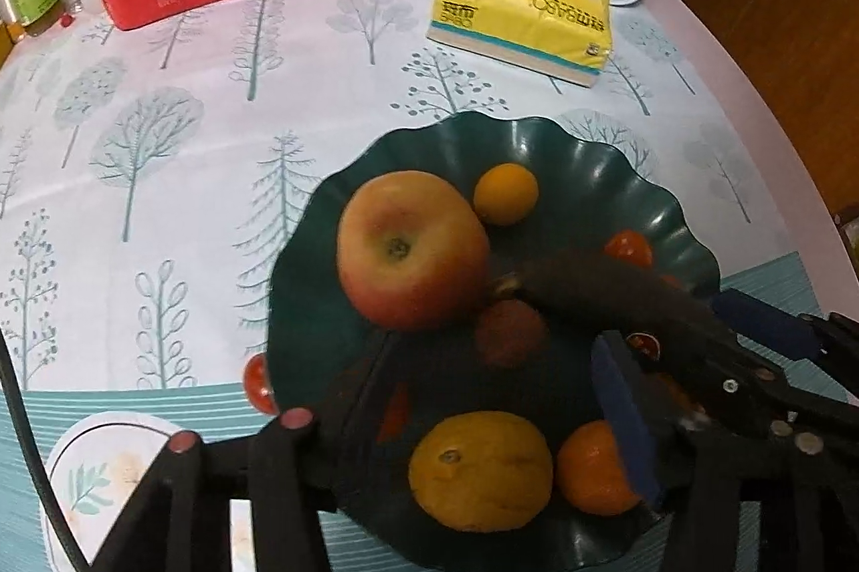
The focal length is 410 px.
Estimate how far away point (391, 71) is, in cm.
26.7
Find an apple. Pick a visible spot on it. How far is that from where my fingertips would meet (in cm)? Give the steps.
Where the fingertips would meet: at (489, 343), depth ≈ 13.1 cm
Apple: at (413, 246), depth ≈ 15.2 cm
Ahead = object depth - fingertip depth = 15.2 - 13.1 = 2.1 cm
Right of the fingertips ≈ -2.9 cm
Down from the fingertips ≈ -3.1 cm
Distance = sqrt(ahead^2 + right^2 + down^2) = sqrt(2.1^2 + (-2.9)^2 + (-3.1)^2) = 4.7 cm
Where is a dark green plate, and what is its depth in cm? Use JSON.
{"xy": [591, 198], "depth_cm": 24.0}
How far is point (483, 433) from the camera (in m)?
0.135
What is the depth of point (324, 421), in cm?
7.5
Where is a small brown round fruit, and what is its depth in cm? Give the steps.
Location: (510, 331)
Edge pixels: (478, 354), (538, 312)
Apparent span = sqrt((538 - 478)^2 + (354 - 312)^2) = 73 px
Physical span ≈ 3.4 cm
Depth = focal length * physical span / apparent span = 410 * 3.4 / 73 = 19.1 cm
